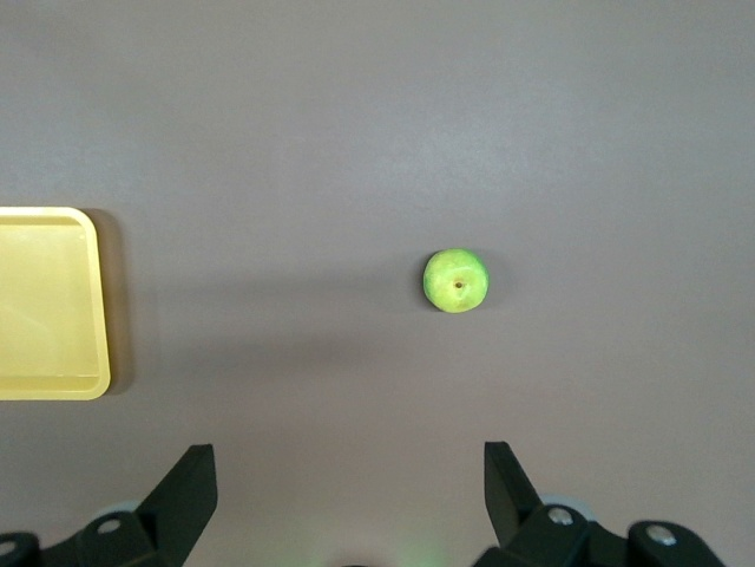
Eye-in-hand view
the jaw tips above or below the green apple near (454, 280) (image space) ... below
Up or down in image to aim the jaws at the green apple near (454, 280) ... up
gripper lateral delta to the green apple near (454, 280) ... right 4.2 inches
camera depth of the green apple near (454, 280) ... 22.1 inches
